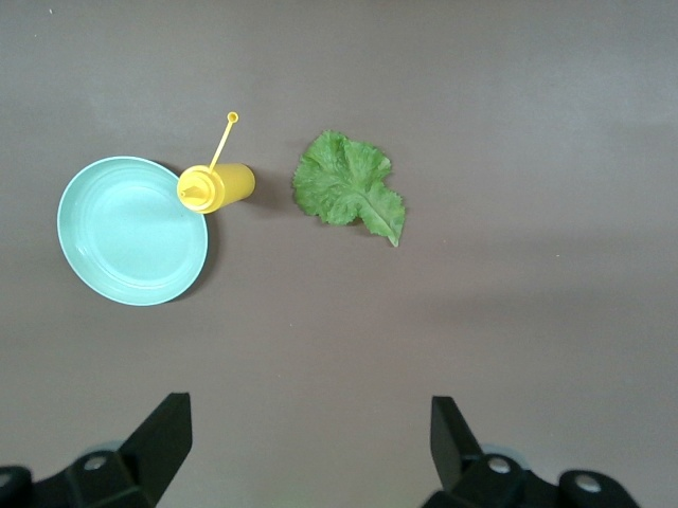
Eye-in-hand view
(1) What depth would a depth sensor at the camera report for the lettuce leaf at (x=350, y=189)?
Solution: It's about 53.1 cm away.
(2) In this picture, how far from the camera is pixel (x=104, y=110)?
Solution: Maybe 52.5 cm.
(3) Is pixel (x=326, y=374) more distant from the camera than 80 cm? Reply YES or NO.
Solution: NO
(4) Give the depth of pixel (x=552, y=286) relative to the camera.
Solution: Approximately 56.4 cm.
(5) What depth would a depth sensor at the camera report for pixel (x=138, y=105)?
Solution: It's about 52.2 cm away.
